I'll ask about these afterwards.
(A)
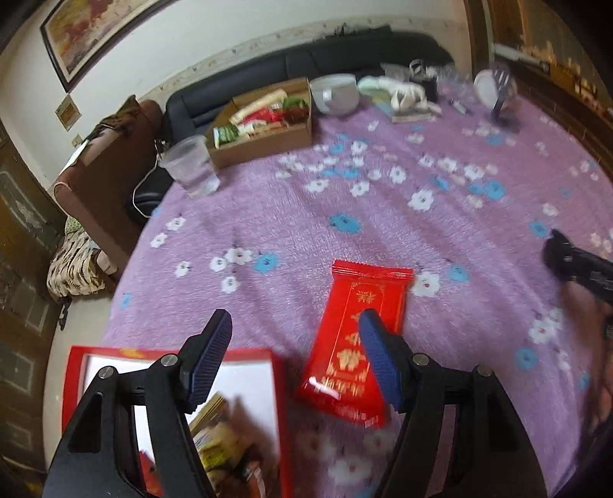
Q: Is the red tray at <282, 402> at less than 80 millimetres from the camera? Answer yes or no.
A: No.
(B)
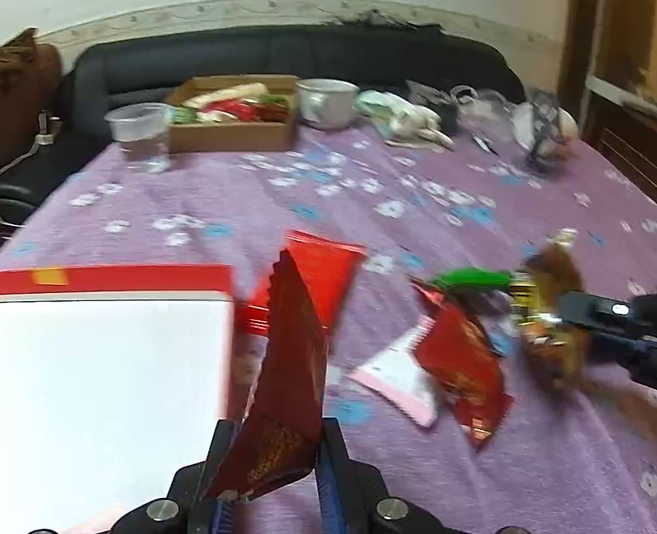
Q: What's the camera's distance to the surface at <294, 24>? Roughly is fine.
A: About 1548 millimetres.
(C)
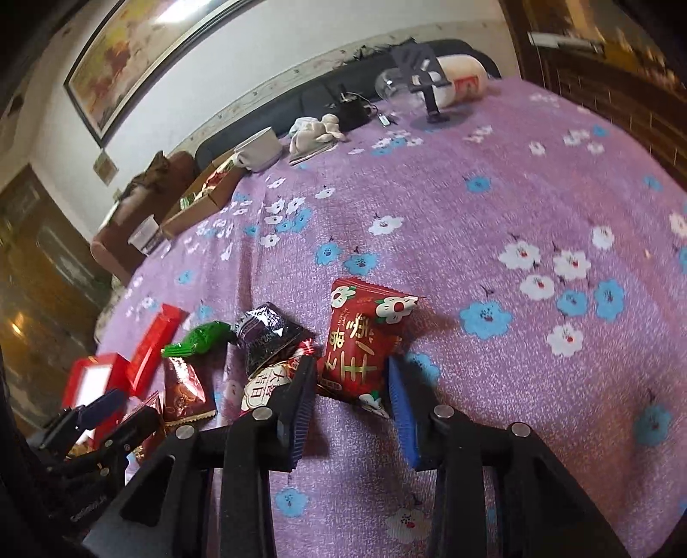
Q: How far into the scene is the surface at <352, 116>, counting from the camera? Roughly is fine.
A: About 381 millimetres.
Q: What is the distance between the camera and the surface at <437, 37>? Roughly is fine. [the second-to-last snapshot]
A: About 1499 millimetres.
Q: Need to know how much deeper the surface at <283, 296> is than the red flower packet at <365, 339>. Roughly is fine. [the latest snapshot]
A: About 81 millimetres.
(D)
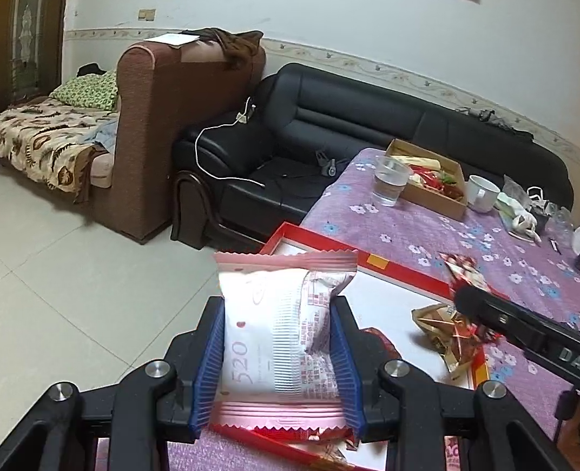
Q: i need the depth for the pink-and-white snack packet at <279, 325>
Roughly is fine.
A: About 108 millimetres.
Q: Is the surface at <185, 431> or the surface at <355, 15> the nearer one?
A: The surface at <185, 431>.
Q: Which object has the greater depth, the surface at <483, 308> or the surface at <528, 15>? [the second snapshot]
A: The surface at <528, 15>.
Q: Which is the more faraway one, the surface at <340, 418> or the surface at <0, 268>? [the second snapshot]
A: The surface at <0, 268>.
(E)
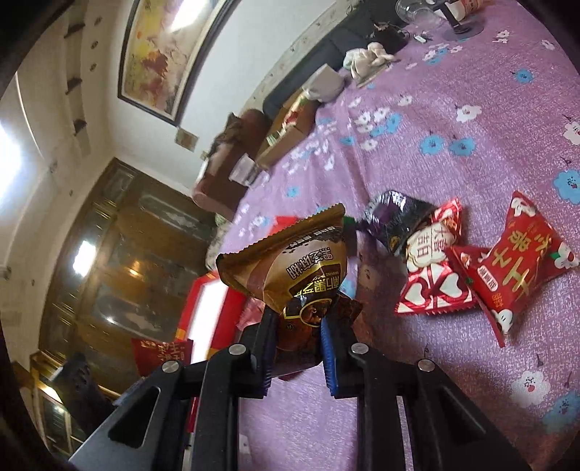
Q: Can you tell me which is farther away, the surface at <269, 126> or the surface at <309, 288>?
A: The surface at <269, 126>.
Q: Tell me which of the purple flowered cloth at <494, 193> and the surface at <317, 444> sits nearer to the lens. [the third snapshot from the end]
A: The surface at <317, 444>.
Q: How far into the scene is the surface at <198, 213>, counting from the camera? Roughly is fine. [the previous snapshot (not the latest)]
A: About 1492 millimetres.
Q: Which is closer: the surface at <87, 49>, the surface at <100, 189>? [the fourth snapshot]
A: The surface at <100, 189>.
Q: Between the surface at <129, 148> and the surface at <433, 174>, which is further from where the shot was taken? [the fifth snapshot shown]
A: The surface at <129, 148>.
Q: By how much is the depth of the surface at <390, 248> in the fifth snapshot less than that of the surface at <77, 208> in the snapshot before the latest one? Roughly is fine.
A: 1476 millimetres.
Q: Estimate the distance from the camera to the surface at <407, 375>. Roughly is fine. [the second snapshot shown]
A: About 225 millimetres.
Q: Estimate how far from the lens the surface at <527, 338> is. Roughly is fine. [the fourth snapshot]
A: About 124 millimetres.
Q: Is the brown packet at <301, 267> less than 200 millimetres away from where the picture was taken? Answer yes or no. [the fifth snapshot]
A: Yes.
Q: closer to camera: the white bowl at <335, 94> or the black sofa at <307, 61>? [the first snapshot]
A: The white bowl.
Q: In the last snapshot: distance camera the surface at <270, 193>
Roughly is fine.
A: About 425 millimetres.
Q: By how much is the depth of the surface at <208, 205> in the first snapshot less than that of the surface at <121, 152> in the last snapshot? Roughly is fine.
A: 2237 millimetres.
